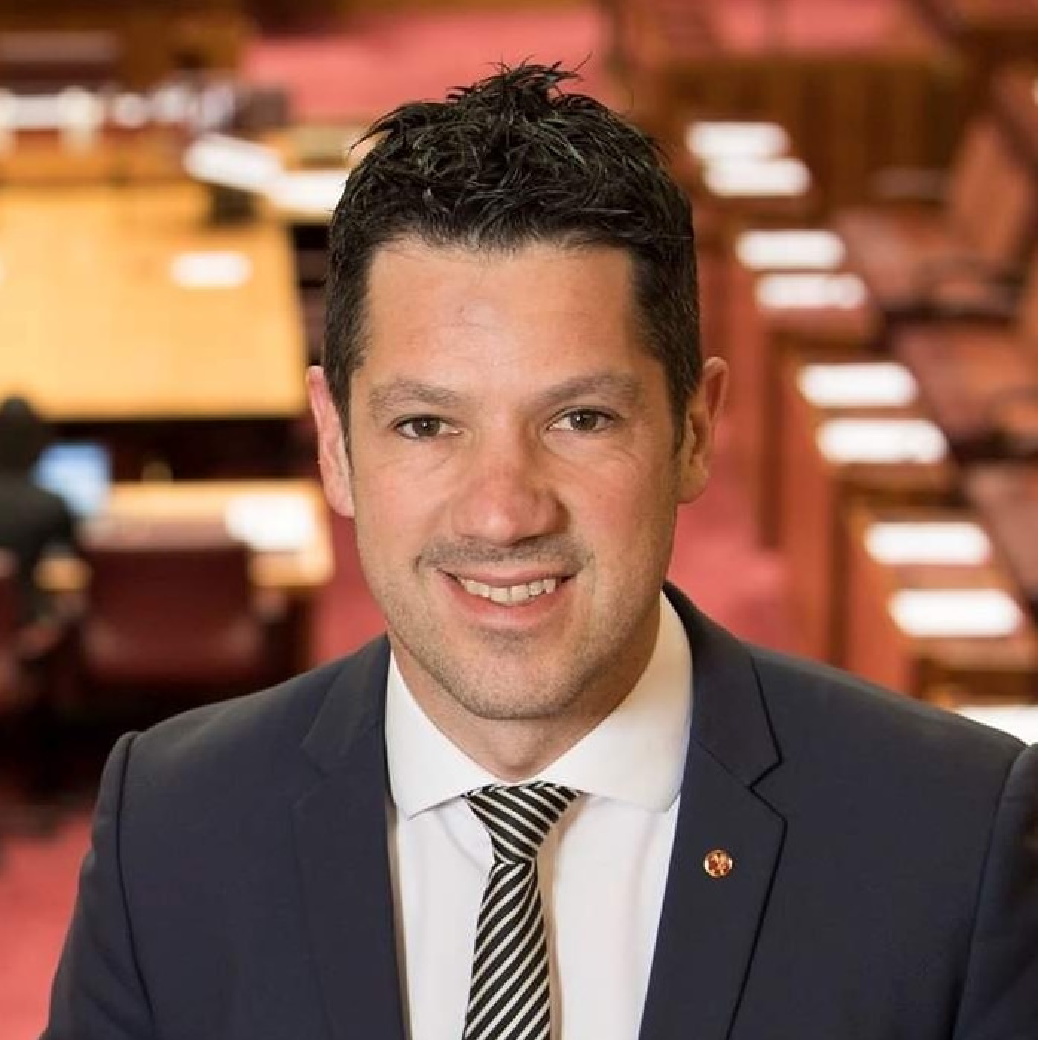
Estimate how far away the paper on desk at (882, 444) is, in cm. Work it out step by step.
Edge pixels: (816, 442), (946, 440)
Physical size ~ 33.8 cm
Size in the image = sqrt((946 - 816)**2 + (442 - 440)**2) = 130 px
Focal length ~ 2700 px
Distance = focal length * physical size / size in the image = 2700 * 33.8 / 130 = 702.0 cm
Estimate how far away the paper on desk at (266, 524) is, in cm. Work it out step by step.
Edge pixels: (224, 519), (319, 518)
Physical size ~ 25.3 cm
Size in the image = sqrt((319 - 224)**2 + (519 - 518)**2) = 95 px
Distance = focal length * physical size / size in the image = 2700 * 25.3 / 95 = 719.1 cm
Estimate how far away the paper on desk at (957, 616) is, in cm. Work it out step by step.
Edge pixels: (890, 613), (1023, 614)
Physical size ~ 28.3 cm
Size in the image = sqrt((1023 - 890)**2 + (614 - 613)**2) = 133 px
Distance = focal length * physical size / size in the image = 2700 * 28.3 / 133 = 574.5 cm
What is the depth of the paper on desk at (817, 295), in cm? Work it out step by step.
Edge pixels: (755, 293), (867, 292)
Physical size ~ 35.7 cm
Size in the image = sqrt((867 - 755)**2 + (293 - 292)**2) = 112 px
Distance = focal length * physical size / size in the image = 2700 * 35.7 / 112 = 860.6 cm
